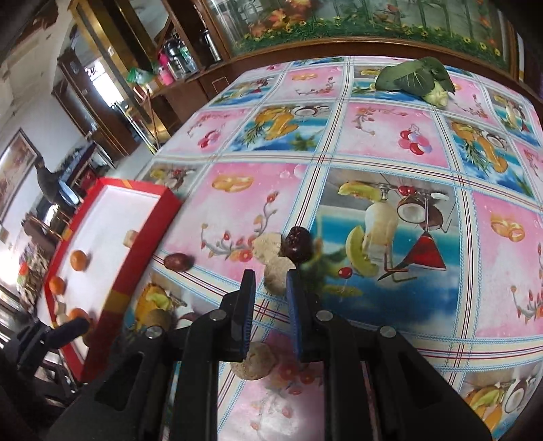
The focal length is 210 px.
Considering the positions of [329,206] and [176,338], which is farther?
[329,206]

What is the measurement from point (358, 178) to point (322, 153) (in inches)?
2.07

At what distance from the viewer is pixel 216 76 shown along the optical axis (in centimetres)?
110.9

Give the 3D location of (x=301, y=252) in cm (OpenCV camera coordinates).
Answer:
(2.2, 2.0, 14.1)

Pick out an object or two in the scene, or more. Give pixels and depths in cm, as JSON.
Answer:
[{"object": "pale round chunk", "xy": [277, 278], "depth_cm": 13.5}]

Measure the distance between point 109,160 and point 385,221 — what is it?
4.18 m

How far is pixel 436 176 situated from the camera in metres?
0.14

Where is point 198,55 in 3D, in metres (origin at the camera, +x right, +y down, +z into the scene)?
(-0.501, -1.185, 1.054)

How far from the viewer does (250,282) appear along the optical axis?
0.11m

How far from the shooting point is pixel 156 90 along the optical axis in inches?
53.41

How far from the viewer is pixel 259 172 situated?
8.57 inches

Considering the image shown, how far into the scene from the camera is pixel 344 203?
16.3cm

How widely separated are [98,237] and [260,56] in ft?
4.11

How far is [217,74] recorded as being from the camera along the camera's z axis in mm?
1097

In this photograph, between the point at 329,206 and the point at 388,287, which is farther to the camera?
the point at 329,206

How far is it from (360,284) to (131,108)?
2451mm

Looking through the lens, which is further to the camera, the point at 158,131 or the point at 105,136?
the point at 105,136

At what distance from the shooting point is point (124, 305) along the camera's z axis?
0.17 meters
